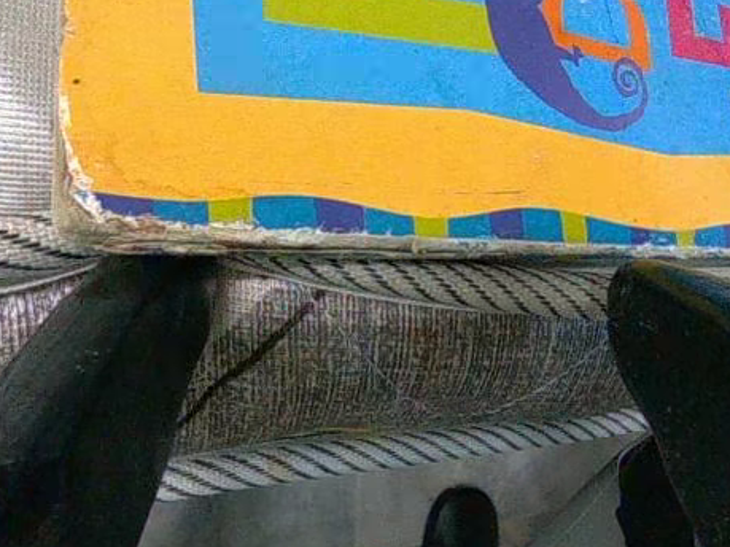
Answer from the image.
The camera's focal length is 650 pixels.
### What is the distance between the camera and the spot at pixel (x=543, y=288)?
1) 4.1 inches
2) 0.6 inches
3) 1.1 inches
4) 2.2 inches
1

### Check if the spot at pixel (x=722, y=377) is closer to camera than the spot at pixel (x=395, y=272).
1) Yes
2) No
1

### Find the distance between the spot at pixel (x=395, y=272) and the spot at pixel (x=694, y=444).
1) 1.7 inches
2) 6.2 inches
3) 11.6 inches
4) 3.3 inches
1

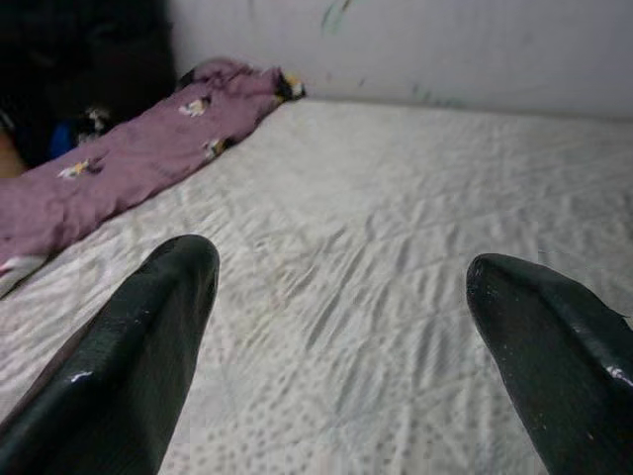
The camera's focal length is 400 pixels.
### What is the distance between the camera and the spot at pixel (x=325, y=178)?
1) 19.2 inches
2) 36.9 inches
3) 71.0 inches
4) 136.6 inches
2

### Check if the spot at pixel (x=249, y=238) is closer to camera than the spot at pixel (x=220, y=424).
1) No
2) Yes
1

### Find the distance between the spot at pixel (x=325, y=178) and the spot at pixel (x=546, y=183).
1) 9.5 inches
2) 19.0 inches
2

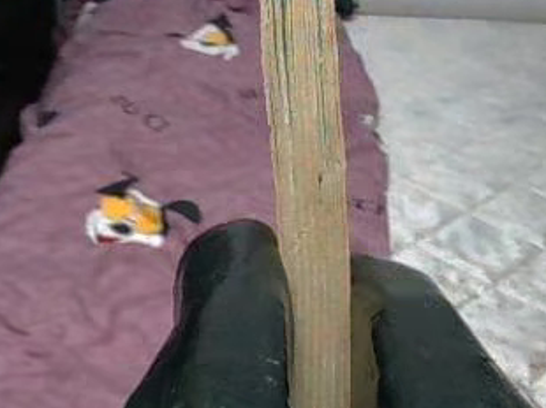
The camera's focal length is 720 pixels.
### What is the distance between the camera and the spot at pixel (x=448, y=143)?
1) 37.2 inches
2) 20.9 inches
1

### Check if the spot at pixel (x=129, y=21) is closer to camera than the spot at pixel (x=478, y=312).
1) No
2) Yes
1

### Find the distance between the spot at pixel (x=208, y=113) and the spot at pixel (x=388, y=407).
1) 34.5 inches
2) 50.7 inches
1

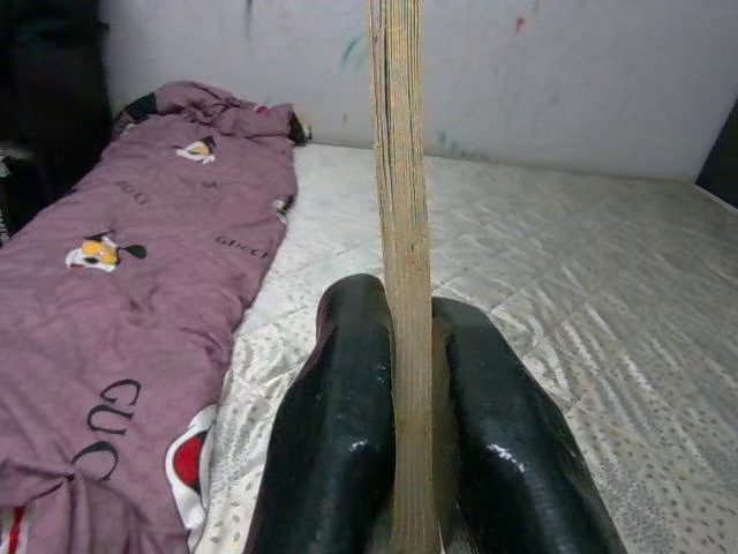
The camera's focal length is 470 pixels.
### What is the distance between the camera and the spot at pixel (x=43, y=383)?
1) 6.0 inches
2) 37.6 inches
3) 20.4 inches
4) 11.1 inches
3

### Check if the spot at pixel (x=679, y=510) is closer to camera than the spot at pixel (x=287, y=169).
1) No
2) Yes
2

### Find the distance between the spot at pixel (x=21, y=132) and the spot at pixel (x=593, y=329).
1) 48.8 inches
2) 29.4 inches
1

